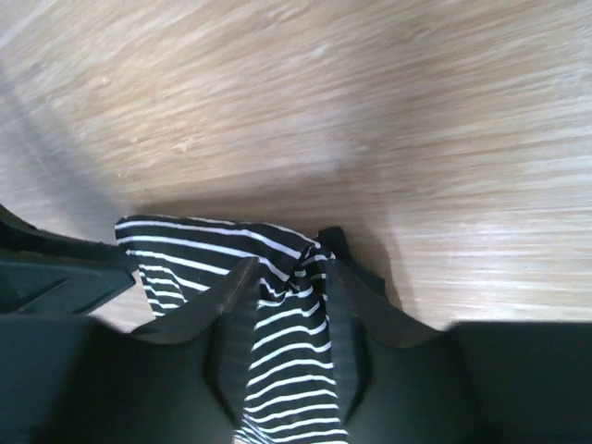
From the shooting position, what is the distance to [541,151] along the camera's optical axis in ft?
0.39

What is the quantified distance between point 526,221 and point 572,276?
0.092ft

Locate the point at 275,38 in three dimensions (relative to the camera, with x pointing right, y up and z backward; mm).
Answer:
(-9, 73, -143)

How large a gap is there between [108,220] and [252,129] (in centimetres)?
16.7

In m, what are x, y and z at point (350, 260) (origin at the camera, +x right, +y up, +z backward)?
(0.025, -0.019, -0.175)

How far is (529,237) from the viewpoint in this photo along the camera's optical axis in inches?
5.36

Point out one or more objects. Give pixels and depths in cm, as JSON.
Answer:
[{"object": "fabric", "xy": [286, 333], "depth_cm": 18.9}]

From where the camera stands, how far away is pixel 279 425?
9.74 inches

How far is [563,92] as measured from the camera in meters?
0.11

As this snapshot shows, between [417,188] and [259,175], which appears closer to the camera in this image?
[417,188]

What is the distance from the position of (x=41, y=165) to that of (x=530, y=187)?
32.4cm

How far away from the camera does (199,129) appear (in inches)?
7.33

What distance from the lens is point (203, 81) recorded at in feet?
0.56

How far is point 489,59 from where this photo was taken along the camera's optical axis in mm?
114

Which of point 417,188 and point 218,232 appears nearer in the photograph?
point 417,188

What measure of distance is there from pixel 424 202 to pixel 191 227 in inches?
4.67

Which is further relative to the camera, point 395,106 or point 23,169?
point 23,169

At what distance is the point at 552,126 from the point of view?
4.55 inches
